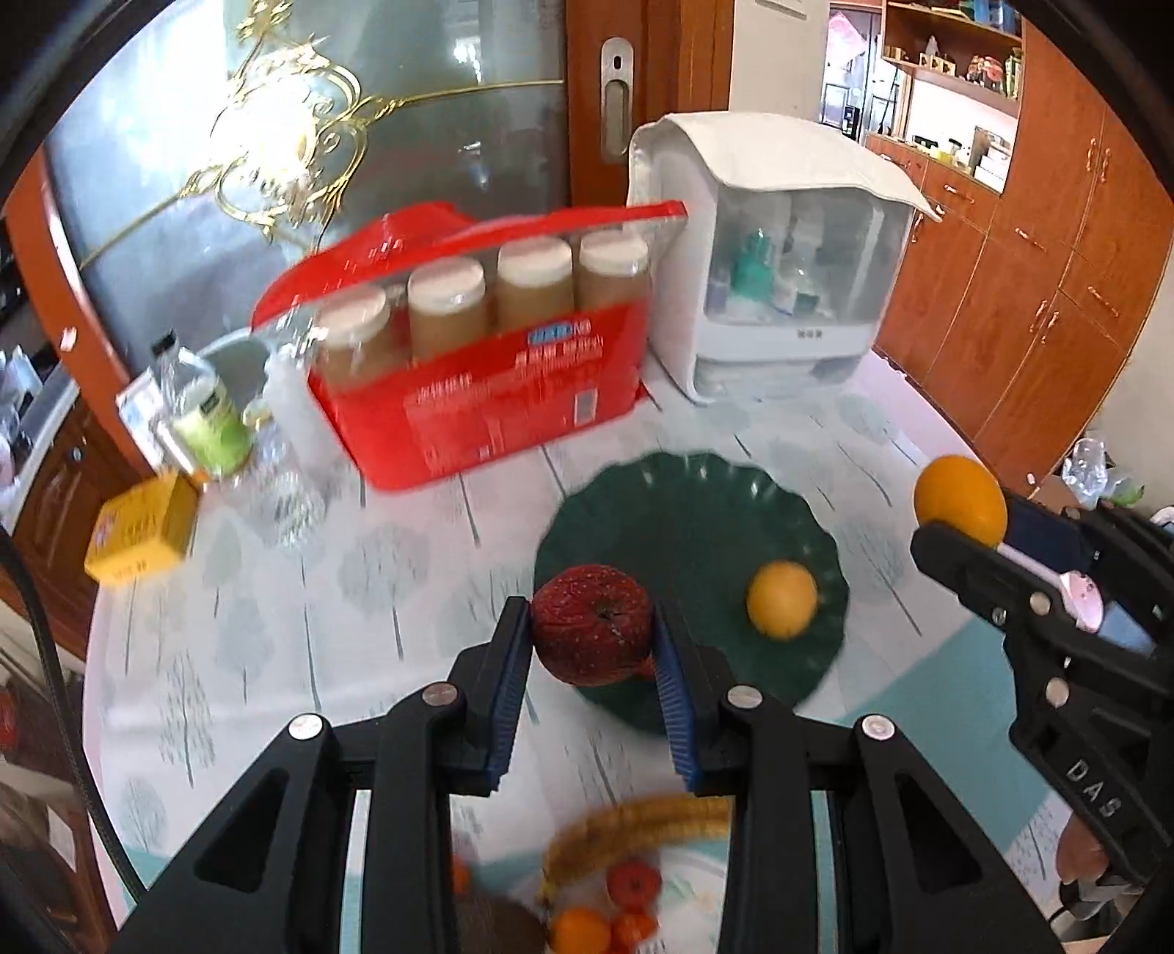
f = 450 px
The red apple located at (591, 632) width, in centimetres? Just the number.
3.1
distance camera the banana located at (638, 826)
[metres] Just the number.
0.209
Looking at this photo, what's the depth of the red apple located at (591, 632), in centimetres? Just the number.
10.5
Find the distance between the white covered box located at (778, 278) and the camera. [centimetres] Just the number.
37.1
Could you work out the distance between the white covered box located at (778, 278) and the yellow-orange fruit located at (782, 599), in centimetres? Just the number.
29.9
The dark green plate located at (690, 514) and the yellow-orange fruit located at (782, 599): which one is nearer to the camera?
yellow-orange fruit
